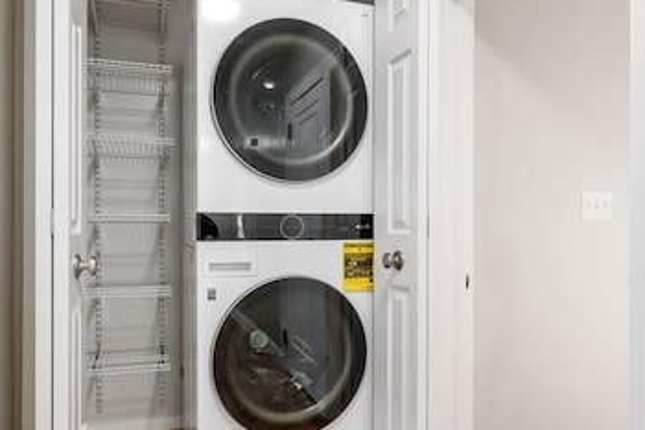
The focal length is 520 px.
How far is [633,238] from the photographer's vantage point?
1039 mm

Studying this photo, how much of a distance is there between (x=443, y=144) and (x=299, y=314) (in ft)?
2.63

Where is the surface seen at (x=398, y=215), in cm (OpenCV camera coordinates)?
(25, 0, 175)

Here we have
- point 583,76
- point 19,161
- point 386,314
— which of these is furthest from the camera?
point 583,76

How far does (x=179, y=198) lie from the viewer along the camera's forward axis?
104 inches

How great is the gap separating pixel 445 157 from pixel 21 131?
1.37 m

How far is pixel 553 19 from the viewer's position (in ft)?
7.29

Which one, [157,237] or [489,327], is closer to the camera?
[489,327]

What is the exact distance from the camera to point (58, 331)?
46.2 inches

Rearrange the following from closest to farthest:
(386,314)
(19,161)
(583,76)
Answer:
(19,161)
(386,314)
(583,76)

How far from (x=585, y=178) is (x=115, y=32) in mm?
2280

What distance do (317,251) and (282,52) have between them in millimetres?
710

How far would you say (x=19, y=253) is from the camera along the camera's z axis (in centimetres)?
140

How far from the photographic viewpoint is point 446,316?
1.89 metres

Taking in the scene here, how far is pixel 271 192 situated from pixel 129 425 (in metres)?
1.51

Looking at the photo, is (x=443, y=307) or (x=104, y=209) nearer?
(x=443, y=307)

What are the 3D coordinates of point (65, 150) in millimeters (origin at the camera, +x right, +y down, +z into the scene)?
(-605, -149, 1205)

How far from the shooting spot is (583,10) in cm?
228

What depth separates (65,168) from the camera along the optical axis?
3.96 ft

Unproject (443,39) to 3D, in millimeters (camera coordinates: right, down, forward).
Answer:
(430, -624, 1932)

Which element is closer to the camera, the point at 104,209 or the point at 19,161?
the point at 19,161

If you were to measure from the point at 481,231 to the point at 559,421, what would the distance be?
857 mm

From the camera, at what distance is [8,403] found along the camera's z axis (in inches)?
52.5
